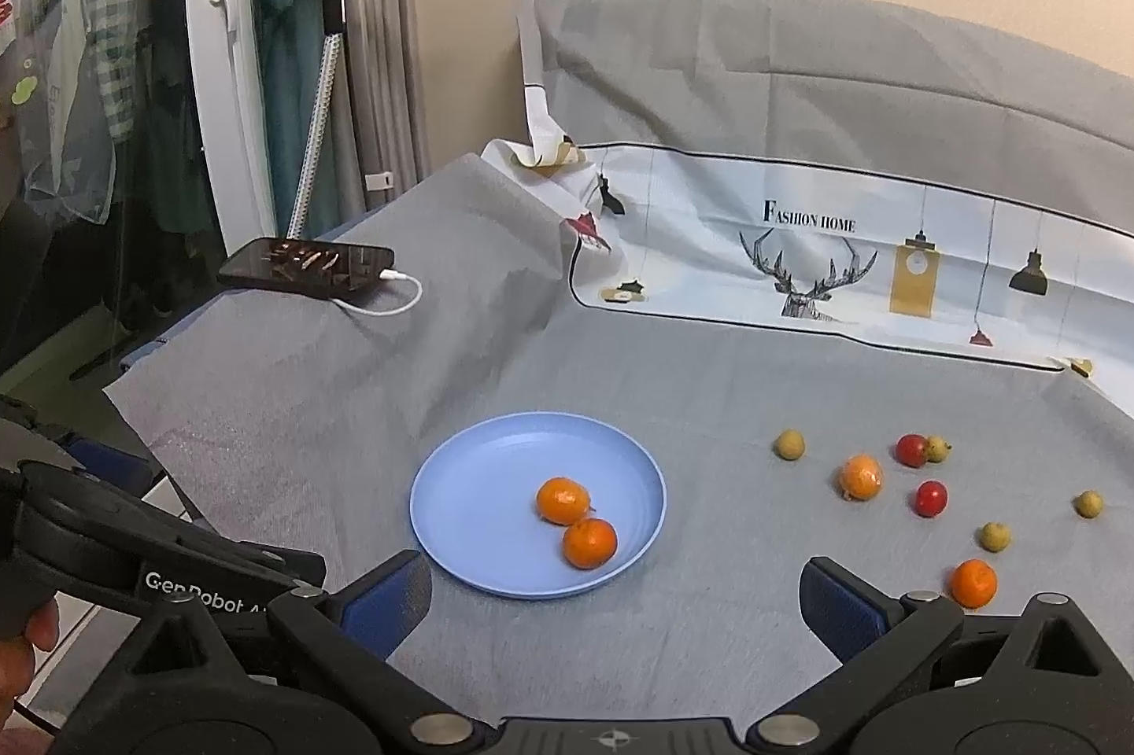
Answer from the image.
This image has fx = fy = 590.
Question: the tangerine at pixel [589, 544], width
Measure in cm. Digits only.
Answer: 3.8

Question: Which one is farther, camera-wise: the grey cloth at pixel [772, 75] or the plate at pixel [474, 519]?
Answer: grey cloth

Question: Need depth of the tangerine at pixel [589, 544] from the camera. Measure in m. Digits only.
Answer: 0.404

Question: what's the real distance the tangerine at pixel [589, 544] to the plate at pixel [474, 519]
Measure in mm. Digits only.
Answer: 104

